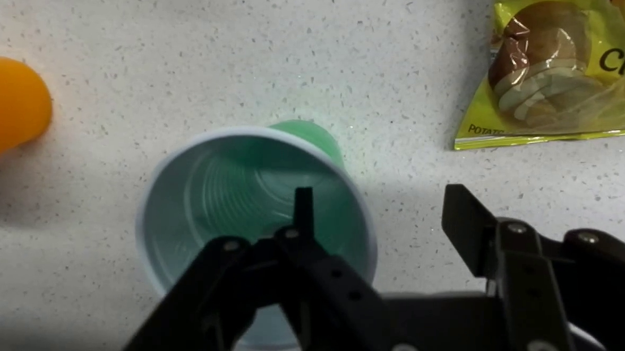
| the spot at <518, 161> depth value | 243 millimetres |
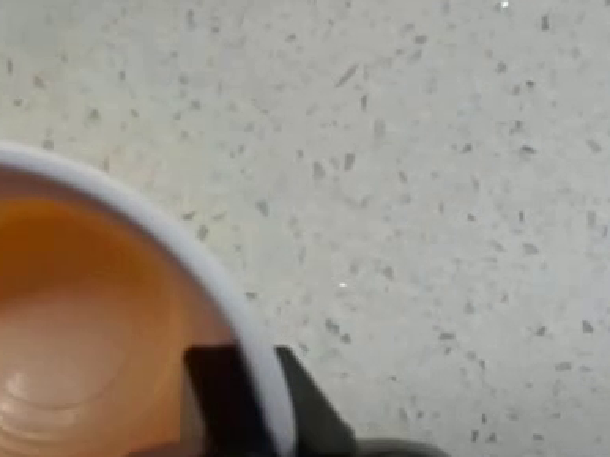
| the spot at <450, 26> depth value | 260 millimetres |
